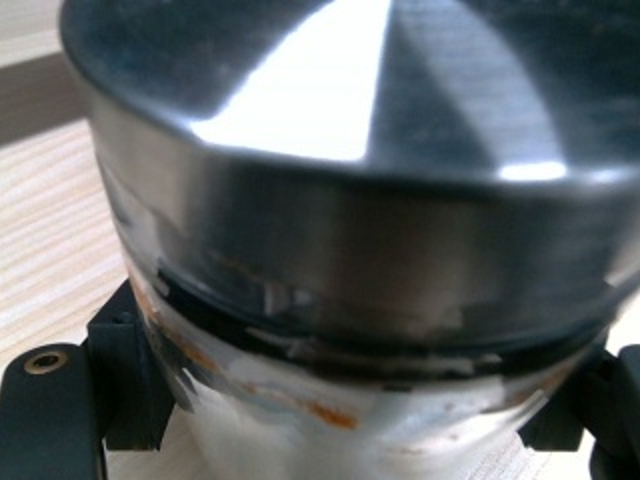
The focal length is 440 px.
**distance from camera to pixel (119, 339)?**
About 7.2 cm from the camera.

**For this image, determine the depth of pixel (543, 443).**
8.0 cm, roughly.

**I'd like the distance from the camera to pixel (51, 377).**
It's about 6.1 cm away.

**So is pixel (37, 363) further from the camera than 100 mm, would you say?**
no

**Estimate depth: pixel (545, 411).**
Its depth is about 7.7 cm.

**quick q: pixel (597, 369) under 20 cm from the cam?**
yes

